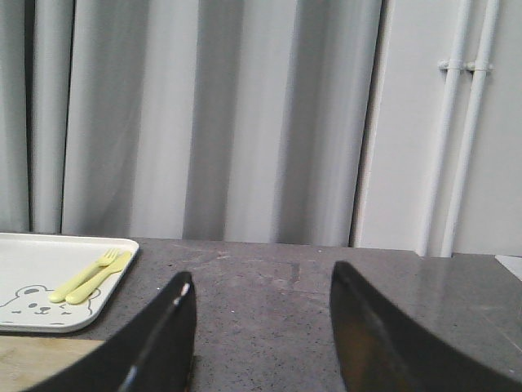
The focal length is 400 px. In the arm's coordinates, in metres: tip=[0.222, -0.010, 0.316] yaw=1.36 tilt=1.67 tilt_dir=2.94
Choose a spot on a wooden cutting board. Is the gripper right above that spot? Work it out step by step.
Wooden cutting board: pixel (29, 359)
Spot straight below the gripper: below the picture
Gap right in the picture: about -0.215 m
Gap up in the picture: about 0.222 m
Picture right, in the arm's axes = (cos(yaw), sin(yaw)) = (cos(1.36), sin(1.36)) = (0.209, 0.978)
Picture up, in the arm's axes = (-sin(yaw), cos(yaw)) = (-0.978, 0.209)
Move = gap right * picture right + gap up * picture up = -0.215 * (0.209, 0.978) + 0.222 * (-0.978, 0.209) = (-0.262, -0.164) m
Goal = tip + move = (0.222, -0.010) + (-0.262, -0.164) = (-0.040, -0.174) m
Length of the move = sqrt((-0.262)^2 + (-0.164)^2) = 0.309 m
Lined up (within 0.02 m)? 0.309 >= 0.02, so no
